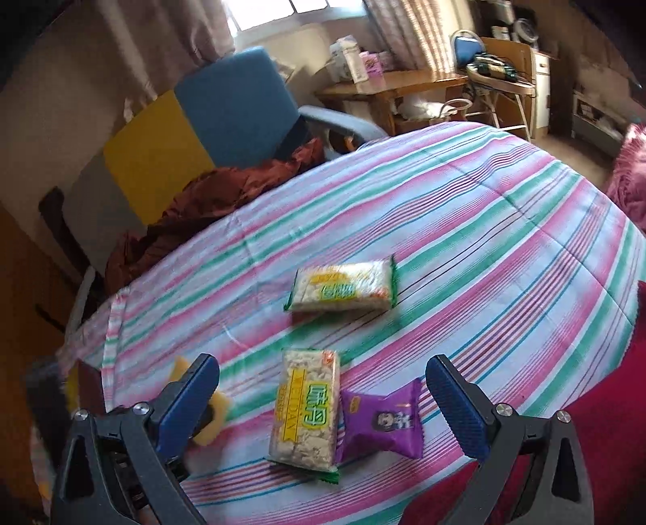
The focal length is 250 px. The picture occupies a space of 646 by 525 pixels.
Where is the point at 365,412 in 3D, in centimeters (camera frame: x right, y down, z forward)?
(2.9, 8.6, 14.9)

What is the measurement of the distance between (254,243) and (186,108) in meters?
0.758

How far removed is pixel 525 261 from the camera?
0.643 ft

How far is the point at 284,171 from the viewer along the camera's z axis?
0.514m

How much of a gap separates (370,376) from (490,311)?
0.122 meters

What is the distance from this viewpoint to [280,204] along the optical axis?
0.385 meters

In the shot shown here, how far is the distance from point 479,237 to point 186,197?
0.588 meters

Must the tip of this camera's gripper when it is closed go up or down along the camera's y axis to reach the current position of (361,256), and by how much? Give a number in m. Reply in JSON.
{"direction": "up", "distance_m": 0.066}

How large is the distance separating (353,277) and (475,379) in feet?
0.469

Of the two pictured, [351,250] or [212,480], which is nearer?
[212,480]

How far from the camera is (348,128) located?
0.551 m

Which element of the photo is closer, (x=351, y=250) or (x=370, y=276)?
(x=370, y=276)

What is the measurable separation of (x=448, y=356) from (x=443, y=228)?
0.150m

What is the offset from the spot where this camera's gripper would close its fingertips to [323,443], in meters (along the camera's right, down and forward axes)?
(0.000, 0.077, 0.021)

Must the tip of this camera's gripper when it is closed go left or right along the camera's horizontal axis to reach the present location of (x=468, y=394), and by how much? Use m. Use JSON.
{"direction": "right", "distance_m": 0.052}

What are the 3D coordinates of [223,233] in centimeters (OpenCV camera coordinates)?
(-16.6, -8.4, 39.3)

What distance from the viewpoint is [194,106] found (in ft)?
2.112

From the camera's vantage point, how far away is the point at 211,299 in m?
0.307

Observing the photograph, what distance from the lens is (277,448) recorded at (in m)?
0.156

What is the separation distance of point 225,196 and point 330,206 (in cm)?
29.3

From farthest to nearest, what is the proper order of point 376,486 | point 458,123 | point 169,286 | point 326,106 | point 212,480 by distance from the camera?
point 326,106, point 458,123, point 169,286, point 212,480, point 376,486

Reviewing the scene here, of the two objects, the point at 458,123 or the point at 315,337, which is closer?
the point at 315,337

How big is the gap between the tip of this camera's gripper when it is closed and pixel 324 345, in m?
0.095

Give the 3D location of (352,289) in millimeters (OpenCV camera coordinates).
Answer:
(28, 6, 224)

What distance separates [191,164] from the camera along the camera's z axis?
29.63 inches

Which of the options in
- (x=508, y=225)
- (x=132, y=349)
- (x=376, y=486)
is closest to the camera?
(x=376, y=486)

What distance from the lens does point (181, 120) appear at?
25.74 inches
